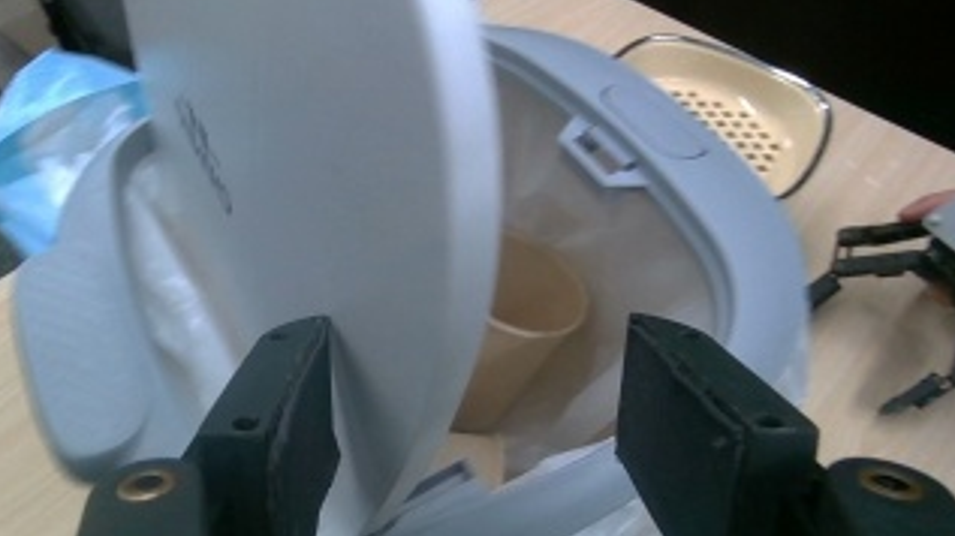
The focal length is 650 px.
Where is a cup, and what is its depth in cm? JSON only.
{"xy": [540, 296], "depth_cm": 32.7}
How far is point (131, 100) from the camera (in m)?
0.223
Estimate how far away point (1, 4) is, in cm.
130.9
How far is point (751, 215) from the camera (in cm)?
19.6
